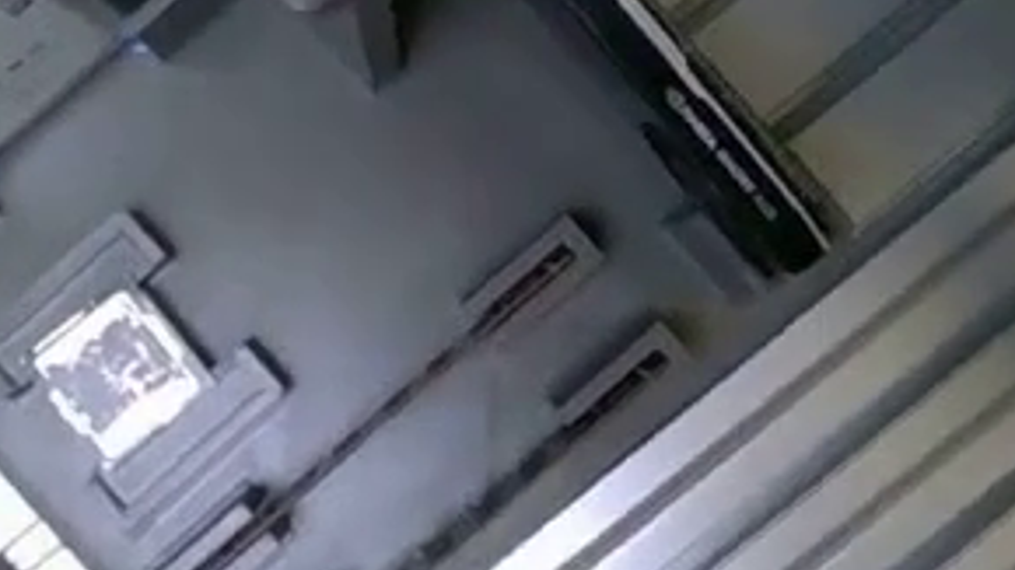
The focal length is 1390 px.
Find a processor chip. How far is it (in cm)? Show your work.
Location: (124, 375)
Endpoints: (61, 415), (176, 329)
Size in the image = √((176 - 61)² + (415 - 329)²) = 144 px
Physical size ≈ 3.7 cm
Distance from the camera = focal length × physical size / size in the image = 1390 × 3.7 / 144 = 35.7 cm
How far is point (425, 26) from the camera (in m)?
0.367
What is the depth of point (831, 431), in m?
0.380
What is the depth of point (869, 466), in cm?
38.0
